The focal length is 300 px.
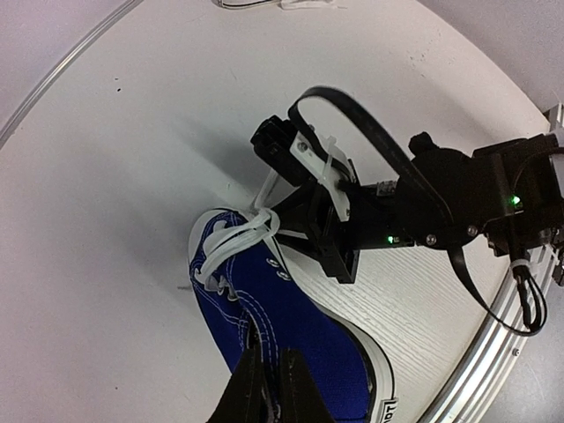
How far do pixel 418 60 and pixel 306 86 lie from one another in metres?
0.196

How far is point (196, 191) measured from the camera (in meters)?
0.328

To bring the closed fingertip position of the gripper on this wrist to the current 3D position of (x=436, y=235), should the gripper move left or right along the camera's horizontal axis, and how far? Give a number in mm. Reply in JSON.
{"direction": "right", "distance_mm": 91}

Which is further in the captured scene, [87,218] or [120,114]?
[120,114]

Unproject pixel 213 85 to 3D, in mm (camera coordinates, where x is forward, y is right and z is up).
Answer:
(355, -77, 153)

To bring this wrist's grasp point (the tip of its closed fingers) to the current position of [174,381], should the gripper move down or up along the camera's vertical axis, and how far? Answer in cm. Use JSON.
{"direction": "down", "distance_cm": 14.5}

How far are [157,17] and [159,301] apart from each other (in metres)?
0.404

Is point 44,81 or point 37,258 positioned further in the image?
point 44,81

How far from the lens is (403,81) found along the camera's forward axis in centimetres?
37.8

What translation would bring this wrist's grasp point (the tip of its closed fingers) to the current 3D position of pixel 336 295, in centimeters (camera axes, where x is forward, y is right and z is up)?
(22.4, 6.8, -4.7)

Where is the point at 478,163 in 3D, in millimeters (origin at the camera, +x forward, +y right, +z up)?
(137, 111, 23)

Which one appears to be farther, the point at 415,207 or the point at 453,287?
the point at 453,287

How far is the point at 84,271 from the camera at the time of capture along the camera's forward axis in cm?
30.0

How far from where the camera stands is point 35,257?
0.974 feet

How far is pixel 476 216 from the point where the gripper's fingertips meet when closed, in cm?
12.7

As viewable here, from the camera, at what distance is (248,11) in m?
0.384

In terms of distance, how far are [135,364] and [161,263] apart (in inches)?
4.95

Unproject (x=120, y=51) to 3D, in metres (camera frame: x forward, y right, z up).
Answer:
(0.358, -0.225, 0.225)

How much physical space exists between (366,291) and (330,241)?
13.4cm

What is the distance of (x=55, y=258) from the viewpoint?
0.982ft

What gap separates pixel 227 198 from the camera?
12.96 inches

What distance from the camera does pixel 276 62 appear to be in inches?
14.48

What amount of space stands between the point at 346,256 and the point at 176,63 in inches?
12.77

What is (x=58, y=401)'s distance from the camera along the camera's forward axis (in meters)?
0.262

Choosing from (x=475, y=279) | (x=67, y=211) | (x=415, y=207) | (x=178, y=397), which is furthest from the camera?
(x=475, y=279)

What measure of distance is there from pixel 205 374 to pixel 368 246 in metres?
0.223

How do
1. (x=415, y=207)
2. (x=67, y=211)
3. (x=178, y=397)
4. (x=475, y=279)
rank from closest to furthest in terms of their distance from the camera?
(x=415, y=207)
(x=178, y=397)
(x=67, y=211)
(x=475, y=279)
